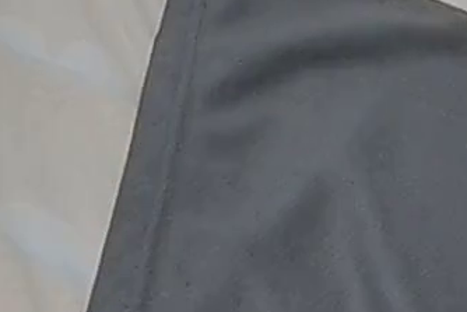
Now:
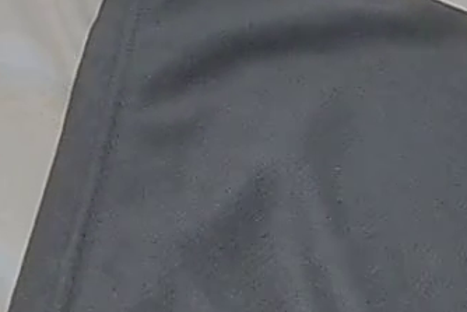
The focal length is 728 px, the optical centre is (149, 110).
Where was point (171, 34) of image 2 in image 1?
[230, 44]
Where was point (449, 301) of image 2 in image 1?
out of view
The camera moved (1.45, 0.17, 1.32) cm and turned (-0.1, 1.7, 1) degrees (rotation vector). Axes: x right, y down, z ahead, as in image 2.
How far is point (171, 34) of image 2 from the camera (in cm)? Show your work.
In image 1: (230, 44)
Lens distortion: small
With the camera's turn undone = (230, 44) rotated by (0.1, -1.7, -1) degrees = (207, 42)
Shift in x = 207 − 171 = 36 px
Pixels from centre = 207 − 149 = 58 px
Depth = (focal length × move right − pixels from centre × move ahead) / shift = (728 × 1.45 − 58 × 1.32) / 36 = (1055.6 − 76.56) / 36 = 979.04 / 36 = 27.2 cm
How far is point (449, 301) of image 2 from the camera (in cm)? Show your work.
In image 1: out of view, so can't triangulate
Estimated depth ≈ 22.0 cm
